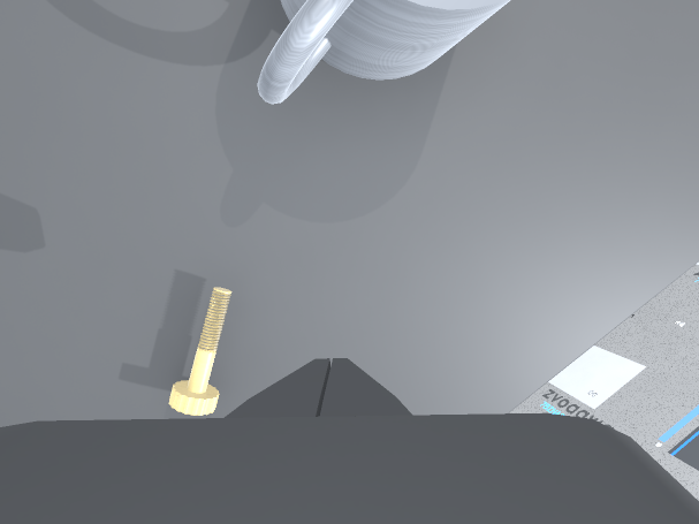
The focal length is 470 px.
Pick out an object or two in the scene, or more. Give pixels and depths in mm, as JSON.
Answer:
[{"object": "bolt", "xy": [197, 387], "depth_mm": 195}]

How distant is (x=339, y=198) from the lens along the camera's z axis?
211 mm

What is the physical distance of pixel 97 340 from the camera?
7.77 inches

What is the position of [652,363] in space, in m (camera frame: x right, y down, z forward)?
(0.364, 0.122, 0.572)

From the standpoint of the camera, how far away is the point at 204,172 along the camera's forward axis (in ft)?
0.651

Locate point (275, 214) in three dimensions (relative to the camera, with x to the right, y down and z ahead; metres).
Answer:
(-0.032, -0.021, 0.206)

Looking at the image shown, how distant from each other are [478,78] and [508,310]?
11.1 cm

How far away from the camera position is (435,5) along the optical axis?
13.4 centimetres

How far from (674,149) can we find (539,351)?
0.124m

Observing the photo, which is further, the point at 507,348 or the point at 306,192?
the point at 507,348

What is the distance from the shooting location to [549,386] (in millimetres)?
643

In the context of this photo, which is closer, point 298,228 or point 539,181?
point 298,228

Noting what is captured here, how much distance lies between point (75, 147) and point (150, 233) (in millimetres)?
43

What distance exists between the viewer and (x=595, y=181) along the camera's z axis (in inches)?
9.29

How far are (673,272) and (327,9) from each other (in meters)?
0.225

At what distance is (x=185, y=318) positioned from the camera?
0.668ft

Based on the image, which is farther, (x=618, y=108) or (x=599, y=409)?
(x=599, y=409)

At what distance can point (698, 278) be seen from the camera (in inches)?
25.65
